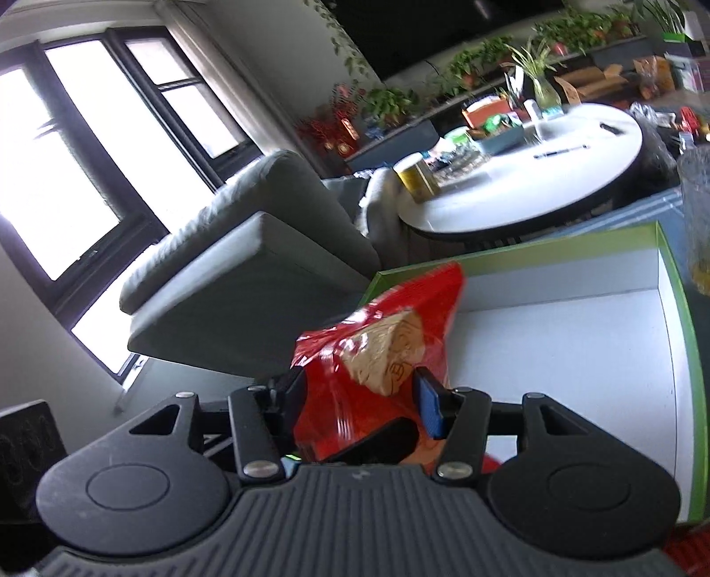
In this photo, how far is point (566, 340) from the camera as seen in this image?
8.88 inches

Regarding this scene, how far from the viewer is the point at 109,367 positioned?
0.883 meters

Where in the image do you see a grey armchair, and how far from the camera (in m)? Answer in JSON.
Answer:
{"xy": [248, 266], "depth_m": 0.460}

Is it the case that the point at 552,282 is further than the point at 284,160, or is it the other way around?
the point at 284,160

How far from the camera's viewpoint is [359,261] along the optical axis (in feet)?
2.182

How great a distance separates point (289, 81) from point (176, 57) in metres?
0.877

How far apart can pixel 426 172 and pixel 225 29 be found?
2.251m

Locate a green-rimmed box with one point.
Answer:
(679, 311)

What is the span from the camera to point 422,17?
5.228 ft

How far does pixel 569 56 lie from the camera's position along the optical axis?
140.4 centimetres

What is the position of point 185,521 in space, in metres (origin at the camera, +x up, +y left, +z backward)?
(-0.036, 0.028, -0.038)

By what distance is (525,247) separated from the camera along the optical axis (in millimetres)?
242

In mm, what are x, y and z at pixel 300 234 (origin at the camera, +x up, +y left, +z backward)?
(98, 93, -517)

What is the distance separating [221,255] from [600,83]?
2.168 m

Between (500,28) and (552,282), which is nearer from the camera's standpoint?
(552,282)

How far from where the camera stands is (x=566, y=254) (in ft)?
0.720

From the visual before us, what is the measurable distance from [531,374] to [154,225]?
1.446 m

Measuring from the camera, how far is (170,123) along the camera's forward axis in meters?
1.435

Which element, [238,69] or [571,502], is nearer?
[571,502]
